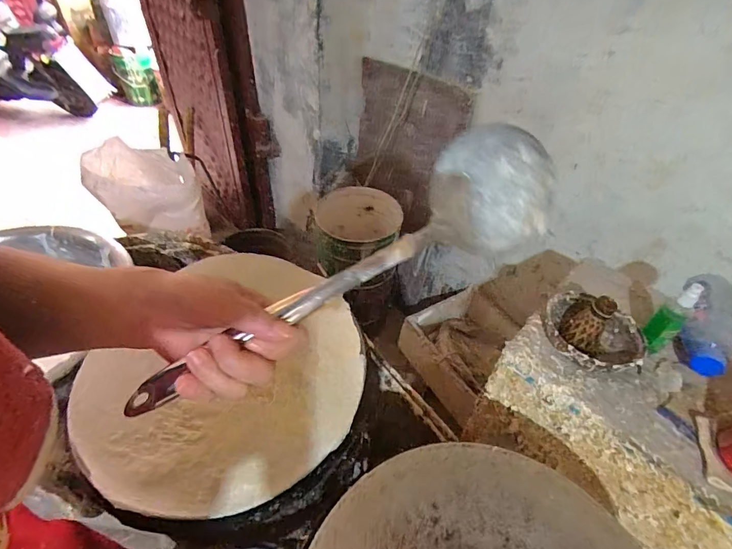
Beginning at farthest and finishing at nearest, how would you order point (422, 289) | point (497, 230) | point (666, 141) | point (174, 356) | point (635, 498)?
point (422, 289), point (666, 141), point (635, 498), point (497, 230), point (174, 356)

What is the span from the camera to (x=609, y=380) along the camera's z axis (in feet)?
1.97

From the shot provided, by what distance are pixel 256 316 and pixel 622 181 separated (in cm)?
107.0

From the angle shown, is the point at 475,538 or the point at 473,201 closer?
the point at 473,201

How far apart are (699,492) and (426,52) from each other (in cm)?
118.7

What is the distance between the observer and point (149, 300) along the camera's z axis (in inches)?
11.07

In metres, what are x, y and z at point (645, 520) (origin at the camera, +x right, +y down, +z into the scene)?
(0.404, 0.356, 0.578)

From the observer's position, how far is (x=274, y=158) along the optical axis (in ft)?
5.56

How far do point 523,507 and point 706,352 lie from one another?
14.92 inches

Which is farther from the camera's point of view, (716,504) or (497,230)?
(716,504)

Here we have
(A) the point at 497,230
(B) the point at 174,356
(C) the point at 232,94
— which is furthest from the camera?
(C) the point at 232,94

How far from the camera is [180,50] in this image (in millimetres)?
1685

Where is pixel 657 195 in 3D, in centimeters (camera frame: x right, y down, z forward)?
(71.3, -19.3, 96.1)

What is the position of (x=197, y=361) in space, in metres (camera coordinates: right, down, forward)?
(-0.108, 0.056, 0.256)

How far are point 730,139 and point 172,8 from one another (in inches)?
73.97

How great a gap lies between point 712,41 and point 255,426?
3.565ft

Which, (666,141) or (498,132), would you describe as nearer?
(498,132)

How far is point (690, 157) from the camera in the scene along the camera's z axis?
88.1 cm

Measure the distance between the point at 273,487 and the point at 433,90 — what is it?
48.19 inches

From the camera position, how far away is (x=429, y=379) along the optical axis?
138.2cm

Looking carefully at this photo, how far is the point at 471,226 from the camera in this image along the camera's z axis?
12.60 inches

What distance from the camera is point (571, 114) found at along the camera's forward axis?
1.02m

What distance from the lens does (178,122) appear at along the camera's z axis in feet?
6.92
